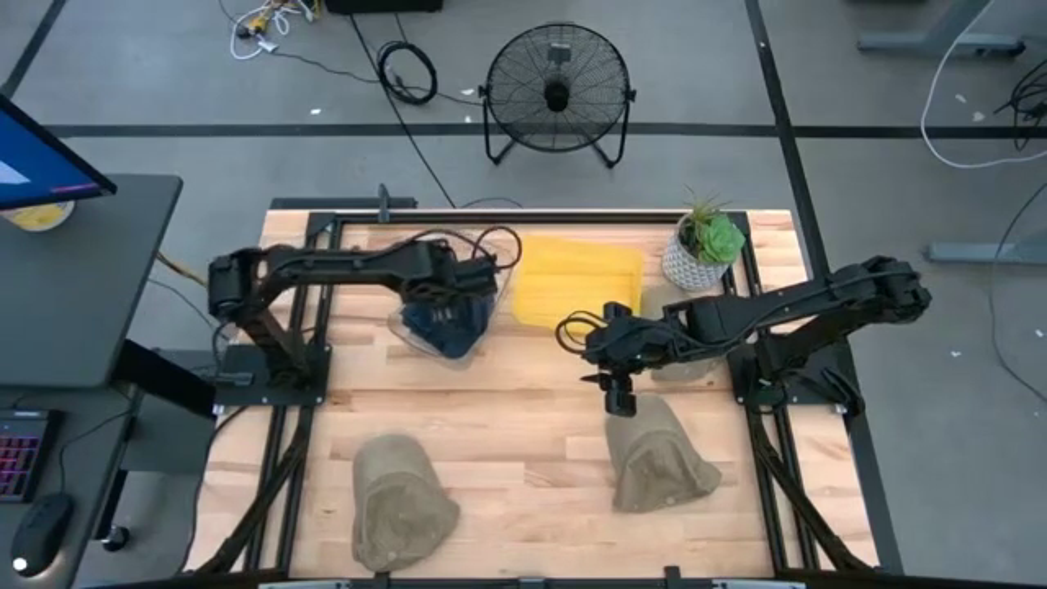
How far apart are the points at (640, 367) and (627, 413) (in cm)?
7.2
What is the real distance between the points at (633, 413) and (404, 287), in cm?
39.2
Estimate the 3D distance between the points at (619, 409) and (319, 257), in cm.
47.7
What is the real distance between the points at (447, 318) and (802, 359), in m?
0.61
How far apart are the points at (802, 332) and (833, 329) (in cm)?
6.4
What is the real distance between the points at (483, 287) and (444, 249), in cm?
8.4
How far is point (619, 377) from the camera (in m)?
0.82
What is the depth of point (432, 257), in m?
0.76
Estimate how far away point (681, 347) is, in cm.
70.4
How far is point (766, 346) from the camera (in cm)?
91.2
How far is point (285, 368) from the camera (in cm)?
90.4
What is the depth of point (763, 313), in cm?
68.2
